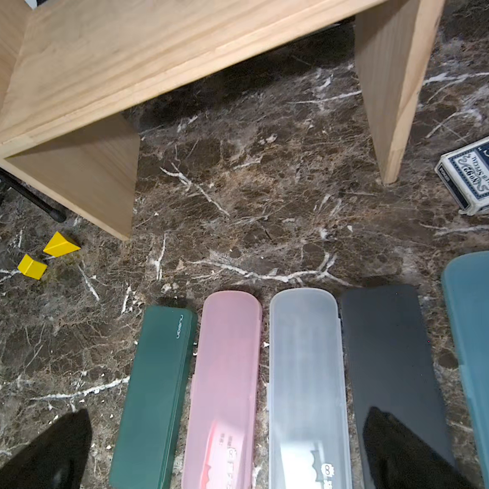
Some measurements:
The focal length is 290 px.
Q: How much should the hand move in the plane normal to the approach direction to point right at the pink pencil case at [217, 468]? Tell me briefly.
A: 0.01 m to the left and 0.23 m down, roughly.
Q: What lateral offset separates the green case at [152, 410] from the gripper's fingertips? Tell me briefly.
A: Approximately 0.09 m to the left.
Q: In the direction the gripper is pointing, how far off is the pink pencil case at [217, 468]? Tell me briefly.
A: About 0.11 m along the axis.
Q: What is the forward (approach-axis) distance from the jaw tips to the green case at [152, 410]? Tell me briefly.
A: That'd be 0.17 m.
